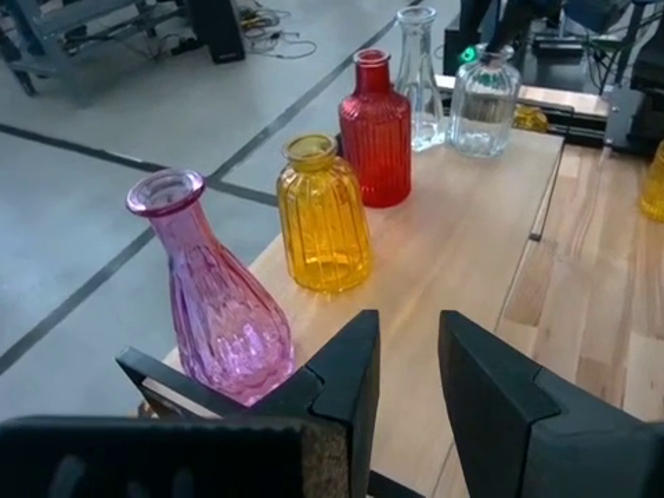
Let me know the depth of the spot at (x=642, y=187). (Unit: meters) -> approx. 0.59 metres
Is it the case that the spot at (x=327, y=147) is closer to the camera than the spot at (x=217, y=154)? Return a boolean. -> true
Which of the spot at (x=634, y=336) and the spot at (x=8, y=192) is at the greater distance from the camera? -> the spot at (x=8, y=192)
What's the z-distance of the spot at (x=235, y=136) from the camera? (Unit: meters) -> approx. 2.71 metres
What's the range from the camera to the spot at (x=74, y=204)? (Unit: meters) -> approx. 2.36 metres
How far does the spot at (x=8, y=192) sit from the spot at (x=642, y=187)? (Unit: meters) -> approx. 2.89 metres
